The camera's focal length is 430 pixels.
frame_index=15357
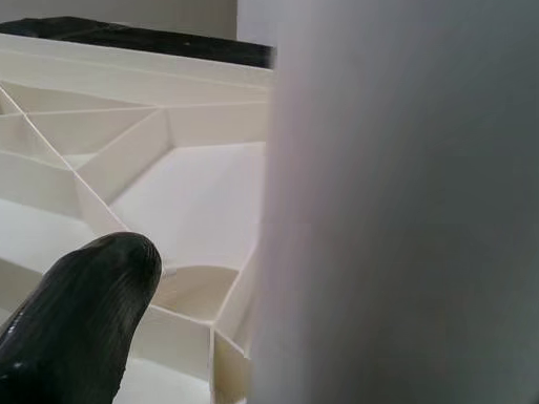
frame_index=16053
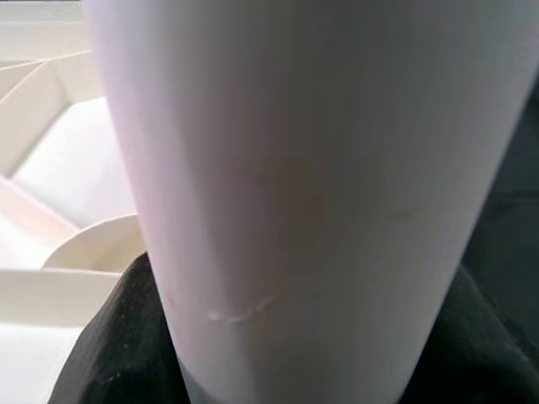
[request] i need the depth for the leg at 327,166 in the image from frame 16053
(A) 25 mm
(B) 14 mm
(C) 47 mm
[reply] C
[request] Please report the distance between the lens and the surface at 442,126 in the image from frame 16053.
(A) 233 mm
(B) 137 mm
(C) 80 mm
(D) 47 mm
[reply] D
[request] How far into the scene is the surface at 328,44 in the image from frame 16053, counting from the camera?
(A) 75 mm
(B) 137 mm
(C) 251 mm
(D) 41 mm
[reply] D
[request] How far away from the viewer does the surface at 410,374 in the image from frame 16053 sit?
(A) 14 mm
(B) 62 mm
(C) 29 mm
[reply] B
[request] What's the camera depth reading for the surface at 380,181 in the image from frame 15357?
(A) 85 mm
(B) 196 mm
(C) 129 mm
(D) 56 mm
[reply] D
